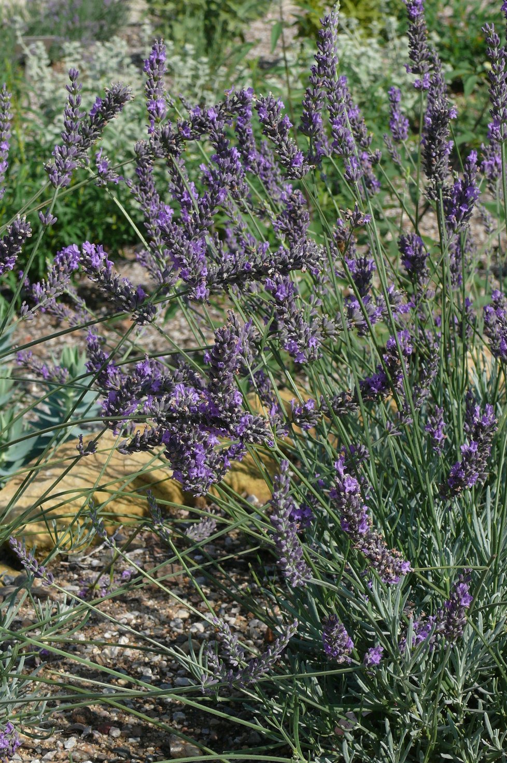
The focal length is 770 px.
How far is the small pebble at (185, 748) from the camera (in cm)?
212.3
